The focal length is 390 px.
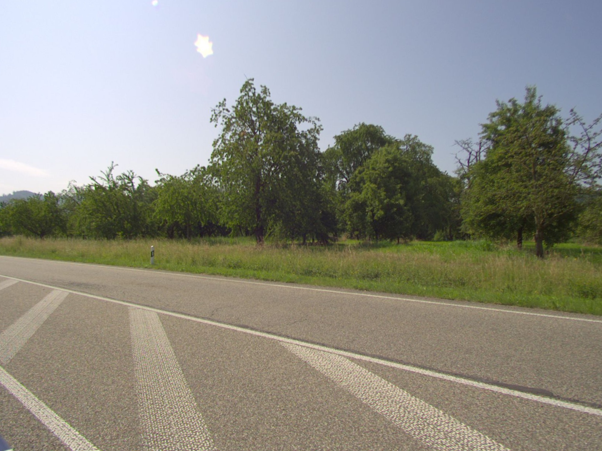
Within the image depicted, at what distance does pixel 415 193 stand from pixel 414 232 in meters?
3.09

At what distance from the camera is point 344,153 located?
188 ft

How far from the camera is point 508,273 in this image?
1004 centimetres

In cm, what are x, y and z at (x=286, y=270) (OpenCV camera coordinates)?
(-53, 159, 1394)

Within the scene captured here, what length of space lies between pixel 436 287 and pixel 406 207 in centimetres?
1558

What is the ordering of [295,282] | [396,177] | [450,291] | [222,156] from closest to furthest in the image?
[450,291] < [295,282] < [222,156] < [396,177]

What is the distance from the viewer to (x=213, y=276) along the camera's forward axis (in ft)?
44.0

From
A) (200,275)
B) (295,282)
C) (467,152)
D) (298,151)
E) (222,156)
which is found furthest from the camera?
(467,152)

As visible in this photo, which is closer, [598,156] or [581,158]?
[598,156]

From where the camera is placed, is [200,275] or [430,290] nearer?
[430,290]

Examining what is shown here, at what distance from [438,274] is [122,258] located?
18.1 metres

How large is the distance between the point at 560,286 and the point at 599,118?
8132 mm

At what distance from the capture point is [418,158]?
5671cm

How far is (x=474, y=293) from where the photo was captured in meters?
8.52

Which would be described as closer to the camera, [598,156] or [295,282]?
[295,282]

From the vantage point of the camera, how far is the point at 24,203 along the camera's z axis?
50.9m

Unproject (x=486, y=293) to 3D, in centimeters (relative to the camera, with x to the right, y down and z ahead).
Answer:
(413, 149, 888)

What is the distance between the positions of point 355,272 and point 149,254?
12648 mm

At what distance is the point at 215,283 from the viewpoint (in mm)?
11307

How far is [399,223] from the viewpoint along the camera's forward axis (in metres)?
24.7

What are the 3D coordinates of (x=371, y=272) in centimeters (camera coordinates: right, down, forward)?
(222, 146, 1245)

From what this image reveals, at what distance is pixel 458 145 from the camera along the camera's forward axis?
45.1m

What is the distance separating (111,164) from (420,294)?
116 ft
